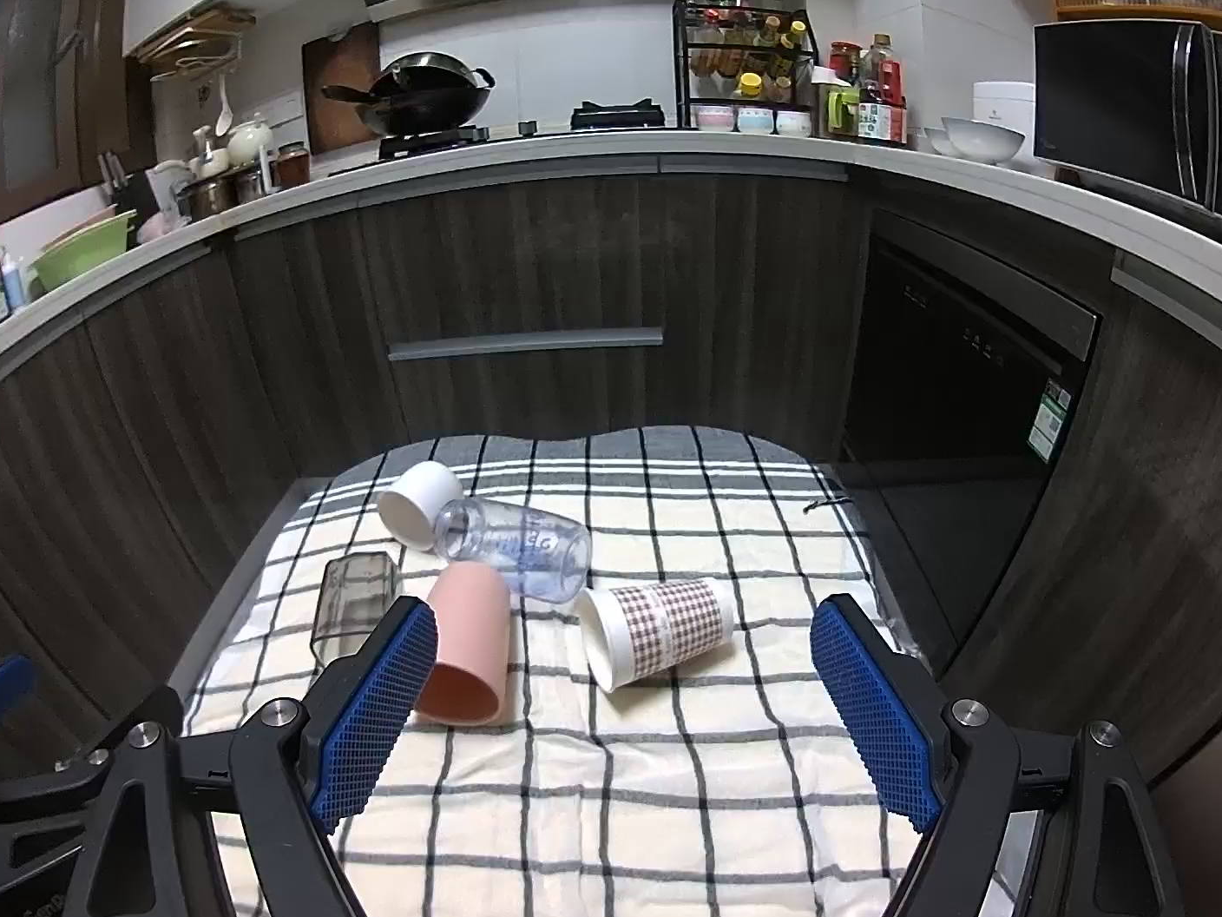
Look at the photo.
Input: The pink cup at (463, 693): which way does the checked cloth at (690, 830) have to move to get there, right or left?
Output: left
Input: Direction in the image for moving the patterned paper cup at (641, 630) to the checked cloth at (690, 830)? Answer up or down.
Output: down
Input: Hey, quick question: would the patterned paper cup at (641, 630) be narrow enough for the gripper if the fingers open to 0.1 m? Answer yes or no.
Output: yes
